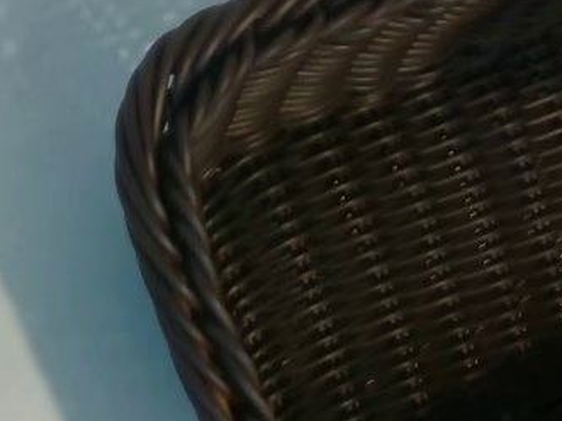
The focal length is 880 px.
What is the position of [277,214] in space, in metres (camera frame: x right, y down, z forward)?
(-0.001, 0.002, 0.316)

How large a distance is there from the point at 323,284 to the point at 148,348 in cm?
6.9

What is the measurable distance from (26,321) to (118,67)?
93mm

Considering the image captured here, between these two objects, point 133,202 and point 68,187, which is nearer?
point 133,202

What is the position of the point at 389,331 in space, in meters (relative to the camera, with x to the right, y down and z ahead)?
(0.042, 0.047, 0.337)

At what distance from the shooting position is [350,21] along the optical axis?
23.2 centimetres

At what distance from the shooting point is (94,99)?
11.81 inches

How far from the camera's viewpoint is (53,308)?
0.988 feet

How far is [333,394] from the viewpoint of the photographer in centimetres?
32.9

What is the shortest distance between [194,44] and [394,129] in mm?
133

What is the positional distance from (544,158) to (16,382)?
0.22 m

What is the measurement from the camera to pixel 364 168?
32.8 cm

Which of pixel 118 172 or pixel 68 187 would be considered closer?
pixel 118 172

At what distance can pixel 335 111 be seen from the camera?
321mm

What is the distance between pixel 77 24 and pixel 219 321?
0.424 ft

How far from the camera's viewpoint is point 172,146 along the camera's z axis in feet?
0.70

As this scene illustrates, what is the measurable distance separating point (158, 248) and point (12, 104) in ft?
0.35

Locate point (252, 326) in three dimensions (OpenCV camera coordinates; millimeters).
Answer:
(-10, 42, 314)

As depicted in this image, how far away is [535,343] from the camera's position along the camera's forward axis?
0.36 metres

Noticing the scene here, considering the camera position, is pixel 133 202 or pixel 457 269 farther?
pixel 457 269

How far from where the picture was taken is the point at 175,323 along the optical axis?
0.708 ft
